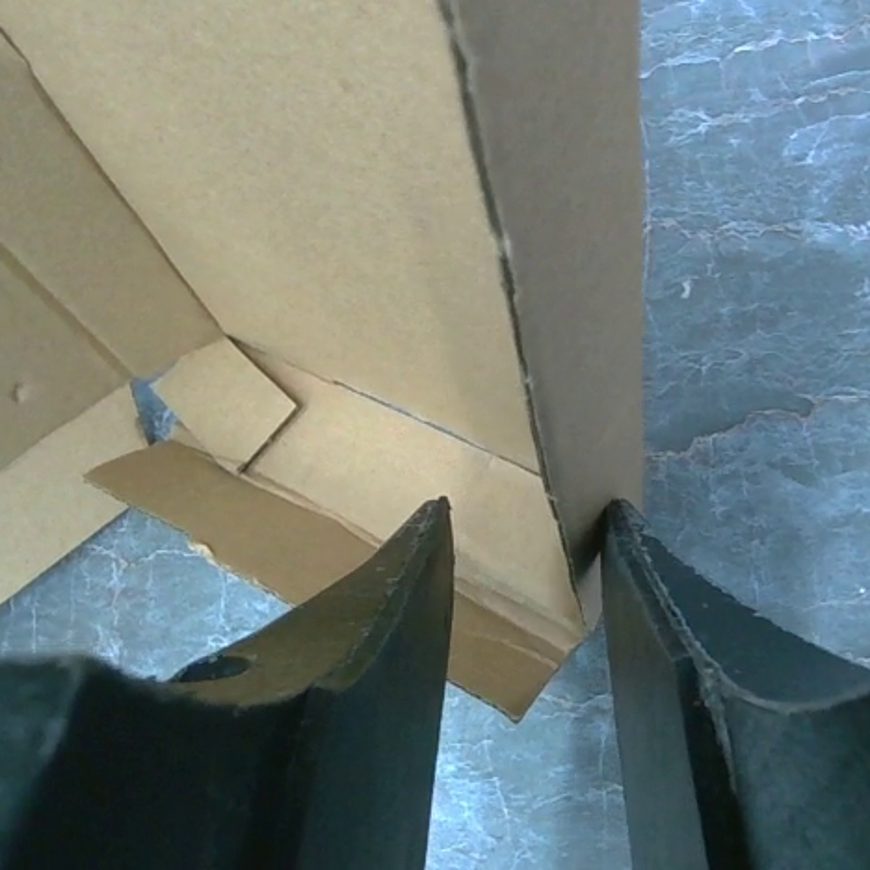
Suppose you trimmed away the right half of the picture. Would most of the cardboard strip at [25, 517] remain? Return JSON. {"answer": "yes"}
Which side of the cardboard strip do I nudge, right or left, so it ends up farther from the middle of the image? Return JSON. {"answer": "right"}
